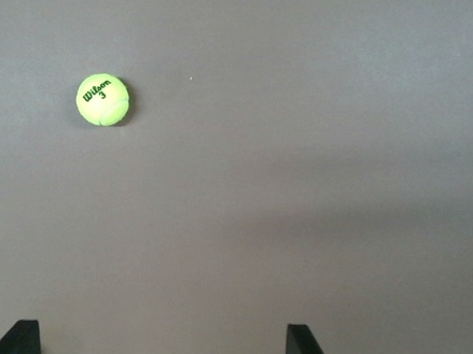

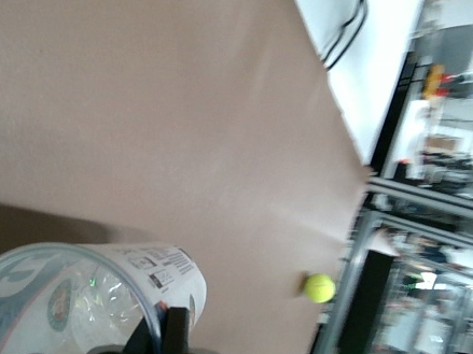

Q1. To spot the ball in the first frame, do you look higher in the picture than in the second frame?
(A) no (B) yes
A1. B

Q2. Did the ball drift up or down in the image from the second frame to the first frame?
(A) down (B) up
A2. B

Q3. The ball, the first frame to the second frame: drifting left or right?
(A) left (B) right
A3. B

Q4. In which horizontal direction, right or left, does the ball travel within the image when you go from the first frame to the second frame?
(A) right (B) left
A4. A

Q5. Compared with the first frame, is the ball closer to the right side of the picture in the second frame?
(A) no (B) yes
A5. B

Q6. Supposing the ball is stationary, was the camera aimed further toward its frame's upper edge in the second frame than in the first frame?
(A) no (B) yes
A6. B

